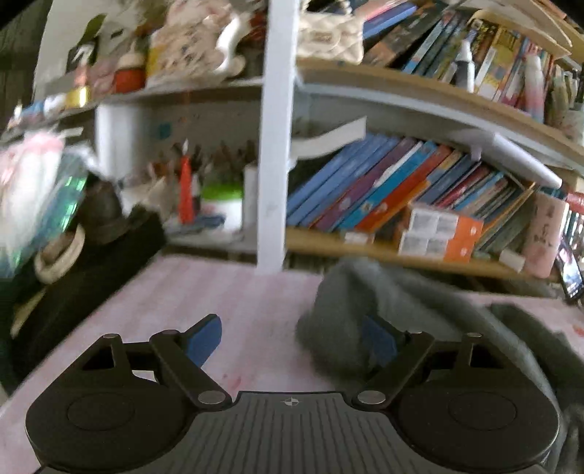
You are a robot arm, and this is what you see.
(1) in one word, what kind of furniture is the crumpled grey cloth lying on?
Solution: desk
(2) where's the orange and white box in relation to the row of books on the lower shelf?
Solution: in front of the books
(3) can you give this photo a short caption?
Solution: gripper facing a cluttered desk with shelves
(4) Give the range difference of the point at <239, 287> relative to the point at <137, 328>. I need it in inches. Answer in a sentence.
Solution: Depth difference is 4.2 inches.
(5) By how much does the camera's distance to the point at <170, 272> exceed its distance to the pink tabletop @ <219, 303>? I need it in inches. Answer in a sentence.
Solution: I'd say 2.3 inches.
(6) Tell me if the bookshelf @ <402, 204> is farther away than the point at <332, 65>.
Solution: yes
